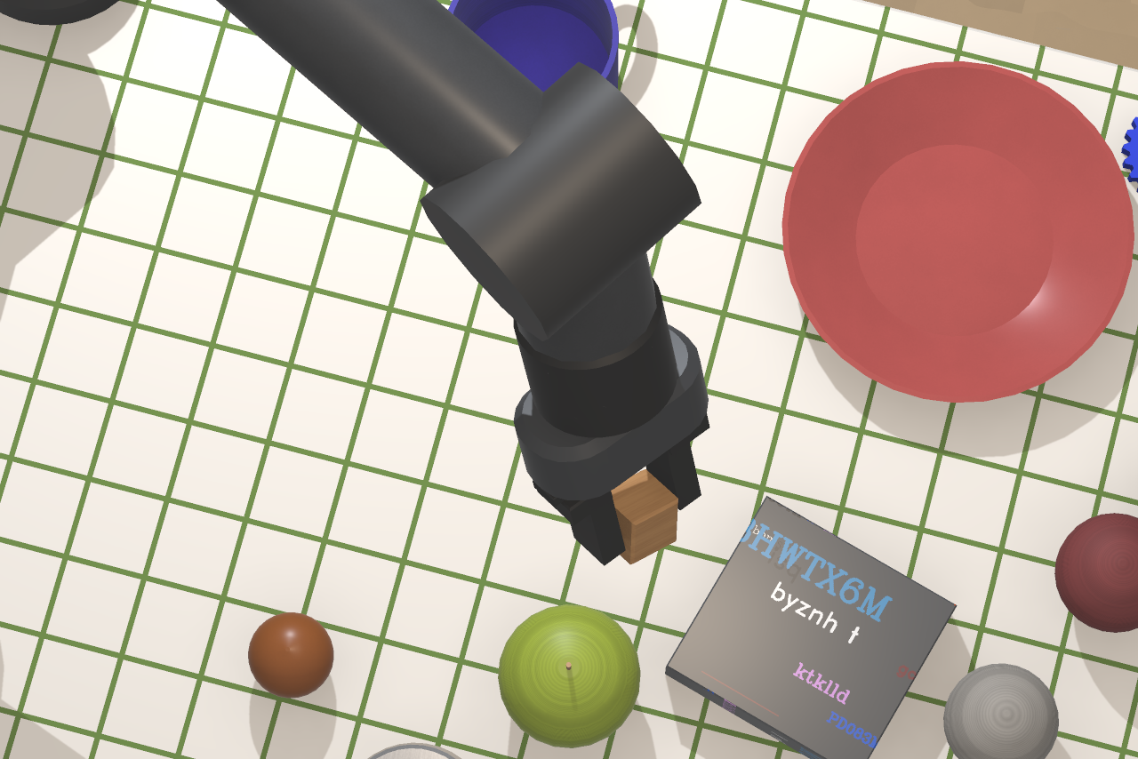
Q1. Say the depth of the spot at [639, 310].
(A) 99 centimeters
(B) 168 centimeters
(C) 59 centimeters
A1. B

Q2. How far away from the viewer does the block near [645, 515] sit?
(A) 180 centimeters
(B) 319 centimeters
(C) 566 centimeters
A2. A

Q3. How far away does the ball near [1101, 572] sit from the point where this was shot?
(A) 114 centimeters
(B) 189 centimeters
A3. B

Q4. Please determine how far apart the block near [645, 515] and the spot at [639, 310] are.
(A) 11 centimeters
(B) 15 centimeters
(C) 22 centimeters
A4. B

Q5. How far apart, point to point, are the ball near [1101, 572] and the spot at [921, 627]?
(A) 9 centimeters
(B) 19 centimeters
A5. A

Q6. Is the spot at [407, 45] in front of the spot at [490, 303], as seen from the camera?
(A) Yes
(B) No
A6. A

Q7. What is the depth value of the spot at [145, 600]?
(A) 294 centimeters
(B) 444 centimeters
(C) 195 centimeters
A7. C

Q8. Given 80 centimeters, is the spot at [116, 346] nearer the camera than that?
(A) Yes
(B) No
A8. B

